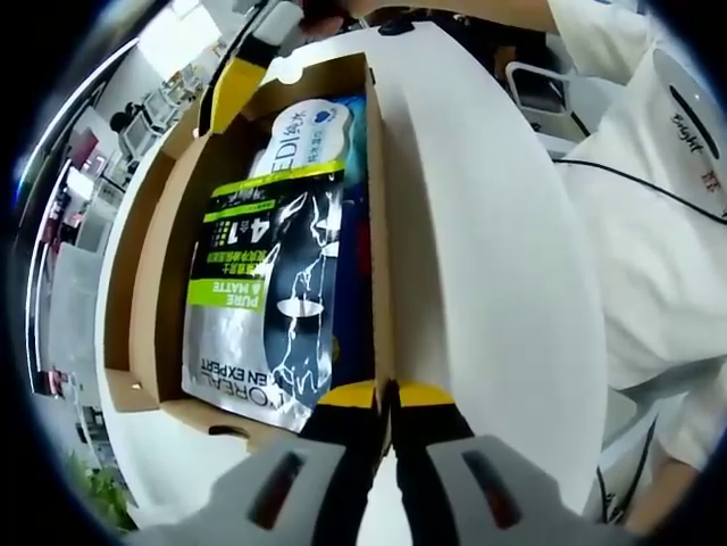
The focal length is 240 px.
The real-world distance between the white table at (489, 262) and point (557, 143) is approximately 0.363 meters.
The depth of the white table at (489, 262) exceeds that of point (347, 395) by 0.082 meters.
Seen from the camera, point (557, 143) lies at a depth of 0.303 meters.
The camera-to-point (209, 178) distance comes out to 0.160 meters.
